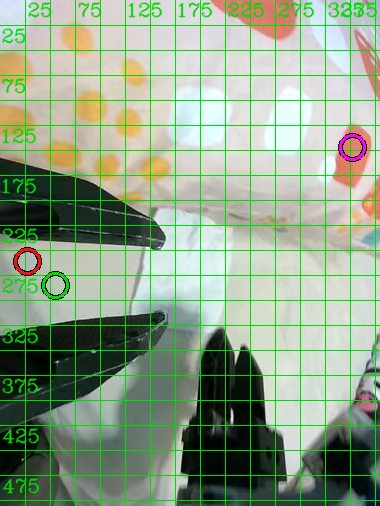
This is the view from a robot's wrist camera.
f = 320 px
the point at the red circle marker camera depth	21 centimeters.
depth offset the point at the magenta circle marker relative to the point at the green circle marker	5 centimeters.
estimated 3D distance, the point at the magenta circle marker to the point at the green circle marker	26 centimeters.
